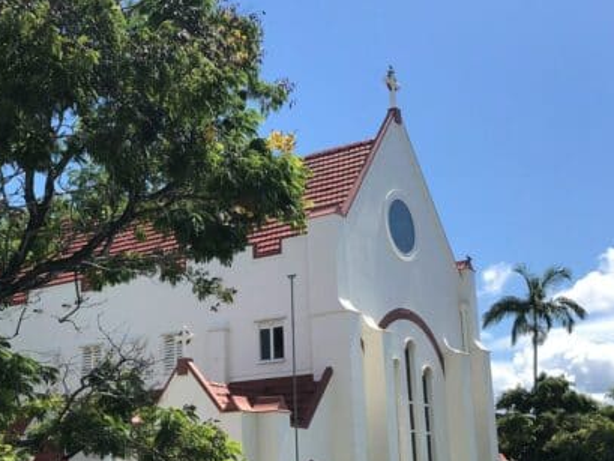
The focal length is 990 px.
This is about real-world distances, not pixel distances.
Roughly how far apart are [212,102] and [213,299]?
18628 mm

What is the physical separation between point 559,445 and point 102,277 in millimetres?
31973

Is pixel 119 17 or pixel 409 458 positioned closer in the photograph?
pixel 119 17

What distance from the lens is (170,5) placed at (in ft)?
48.4

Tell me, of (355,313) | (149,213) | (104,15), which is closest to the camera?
(104,15)

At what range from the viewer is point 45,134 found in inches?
481

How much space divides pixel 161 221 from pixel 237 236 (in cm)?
117

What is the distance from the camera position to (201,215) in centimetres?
1435

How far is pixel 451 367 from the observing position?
34.0 m

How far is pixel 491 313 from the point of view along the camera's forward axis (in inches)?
2258

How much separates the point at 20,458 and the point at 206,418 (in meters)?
12.5

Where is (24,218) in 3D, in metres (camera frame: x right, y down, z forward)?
(-4.47, -0.19, 15.27)

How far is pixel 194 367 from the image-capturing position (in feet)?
88.4

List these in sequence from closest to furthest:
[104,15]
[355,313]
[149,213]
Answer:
[104,15]
[149,213]
[355,313]

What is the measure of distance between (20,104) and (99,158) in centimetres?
154

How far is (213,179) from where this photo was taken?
13814mm

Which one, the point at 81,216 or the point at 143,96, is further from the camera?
the point at 81,216

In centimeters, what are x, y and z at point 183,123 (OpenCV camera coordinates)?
(-165, -143, 1311)

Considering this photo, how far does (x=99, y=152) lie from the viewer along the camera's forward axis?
1243 centimetres

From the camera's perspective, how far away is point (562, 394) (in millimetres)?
48687

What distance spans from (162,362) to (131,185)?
62.3 feet

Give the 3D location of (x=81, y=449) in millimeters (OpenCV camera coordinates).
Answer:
(-3338, 3260, 14343)
